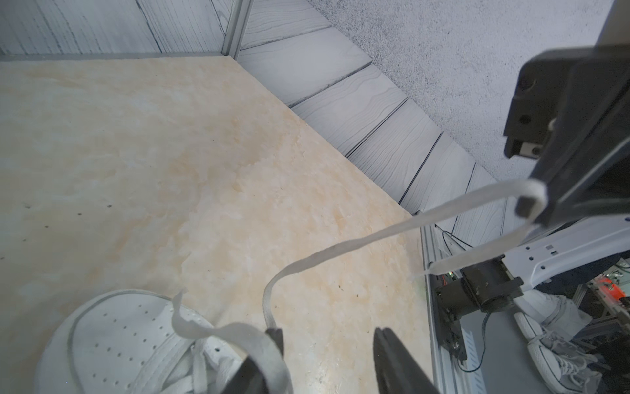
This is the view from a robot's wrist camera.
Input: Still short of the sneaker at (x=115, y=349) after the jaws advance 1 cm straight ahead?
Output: yep
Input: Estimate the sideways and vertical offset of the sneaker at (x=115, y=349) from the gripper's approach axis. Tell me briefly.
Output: Shift 13.2 cm to the left and 4.9 cm down.
